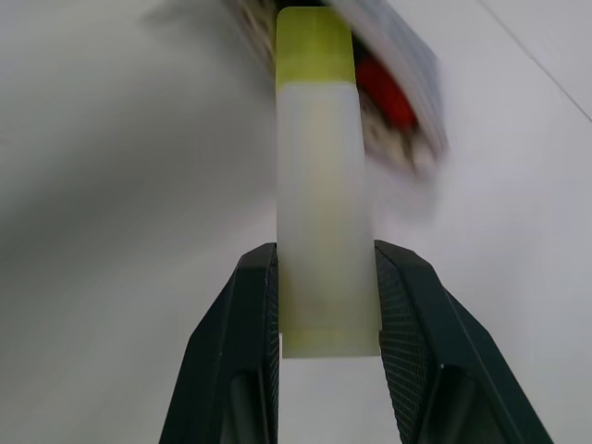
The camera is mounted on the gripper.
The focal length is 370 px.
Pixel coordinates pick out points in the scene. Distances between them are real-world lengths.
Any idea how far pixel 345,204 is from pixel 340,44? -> Looks like 0.051 metres.
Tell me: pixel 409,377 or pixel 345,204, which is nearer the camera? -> Looks like pixel 409,377.
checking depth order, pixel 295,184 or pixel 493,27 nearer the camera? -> That's pixel 295,184.
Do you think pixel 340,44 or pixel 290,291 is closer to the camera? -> Should be pixel 290,291.
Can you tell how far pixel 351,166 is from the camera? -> 0.097 metres.
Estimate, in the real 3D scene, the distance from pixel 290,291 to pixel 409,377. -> Looks like 0.032 metres.
